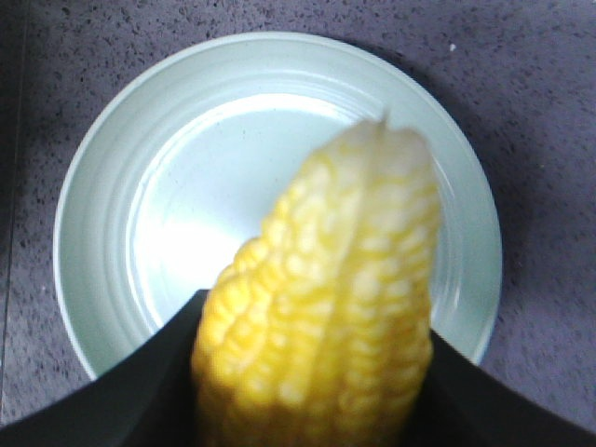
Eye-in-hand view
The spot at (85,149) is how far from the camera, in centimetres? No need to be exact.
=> 21 centimetres
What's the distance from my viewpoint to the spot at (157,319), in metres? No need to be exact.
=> 0.23 metres
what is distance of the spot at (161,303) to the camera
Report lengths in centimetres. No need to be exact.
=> 23 centimetres
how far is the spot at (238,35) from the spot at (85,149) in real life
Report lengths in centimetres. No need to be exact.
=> 8 centimetres
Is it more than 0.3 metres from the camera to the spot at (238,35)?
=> no
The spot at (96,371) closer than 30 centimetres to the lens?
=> yes
